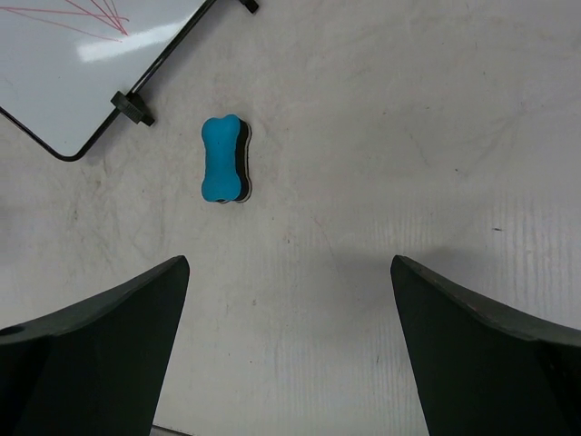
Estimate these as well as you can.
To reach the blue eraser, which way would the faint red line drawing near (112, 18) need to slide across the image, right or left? right
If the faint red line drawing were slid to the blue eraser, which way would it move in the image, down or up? down
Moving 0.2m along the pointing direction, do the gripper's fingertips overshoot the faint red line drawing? no
